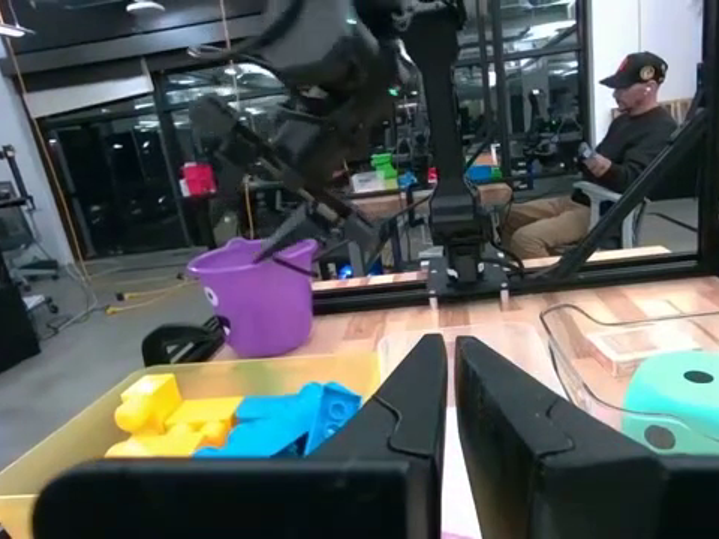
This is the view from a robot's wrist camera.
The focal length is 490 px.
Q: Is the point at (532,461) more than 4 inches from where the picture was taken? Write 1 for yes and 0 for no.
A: 0
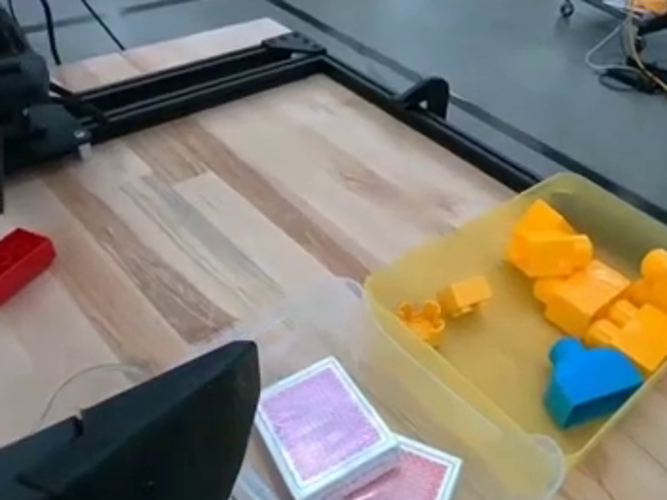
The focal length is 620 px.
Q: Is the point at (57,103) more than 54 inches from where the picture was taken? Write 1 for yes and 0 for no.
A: 0
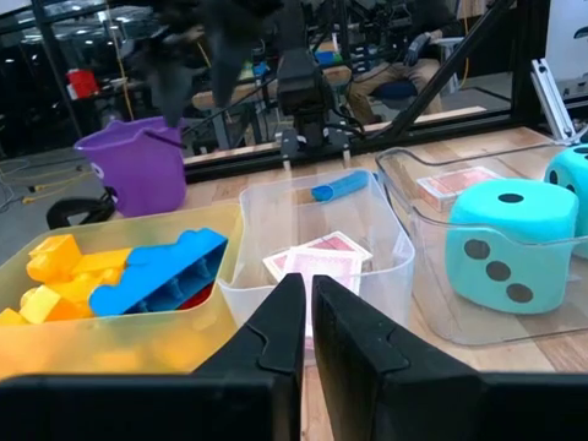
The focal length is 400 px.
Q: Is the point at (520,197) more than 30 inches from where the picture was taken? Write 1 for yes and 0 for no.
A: 0
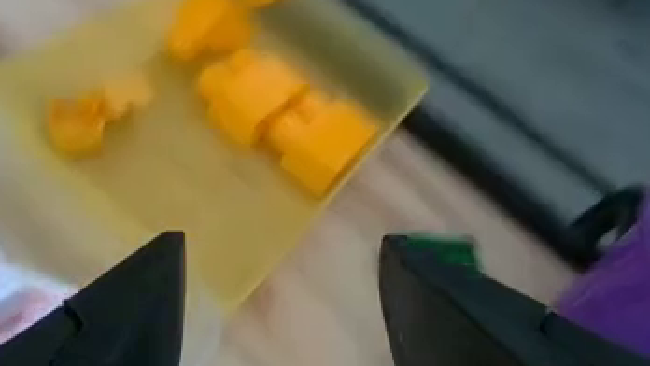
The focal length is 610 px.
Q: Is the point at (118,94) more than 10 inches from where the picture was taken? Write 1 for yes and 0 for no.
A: 1
